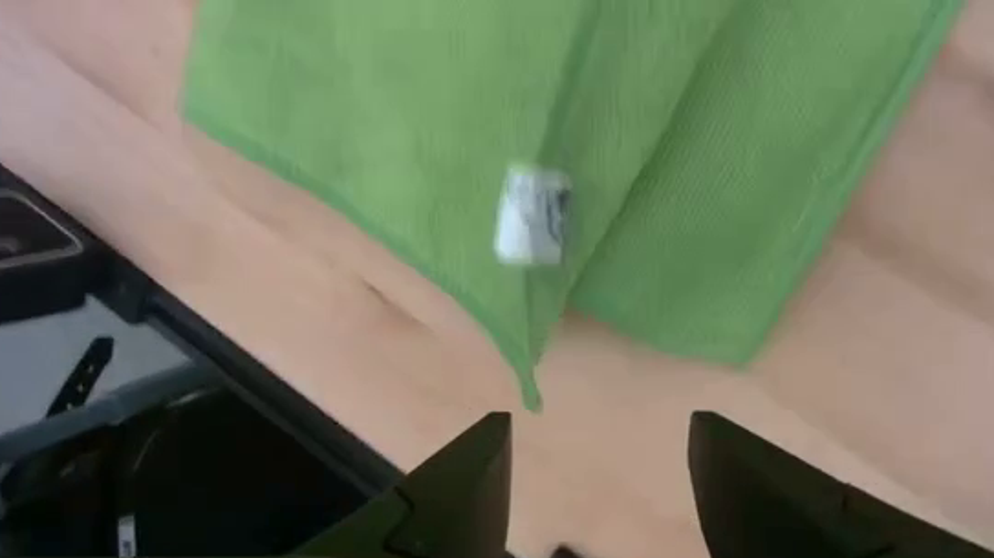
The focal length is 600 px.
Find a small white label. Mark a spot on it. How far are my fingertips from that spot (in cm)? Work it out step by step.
Where the fingertips would meet: at (614, 433), depth ~ 10.9 cm
Small white label: at (533, 216), depth ~ 16.8 cm
Ahead = object depth - fingertip depth = 16.8 - 10.9 = 5.9 cm
Right of the fingertips ~ -1.7 cm
Down from the fingertips ~ -5.1 cm
Straight-line distance = sqrt(ahead**2 + right**2 + down**2) = sqrt(5.9**2 + (-1.7)**2 + (-5.1)**2) = 8.0 cm
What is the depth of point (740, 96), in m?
0.15
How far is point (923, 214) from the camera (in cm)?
14.2
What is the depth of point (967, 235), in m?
0.14
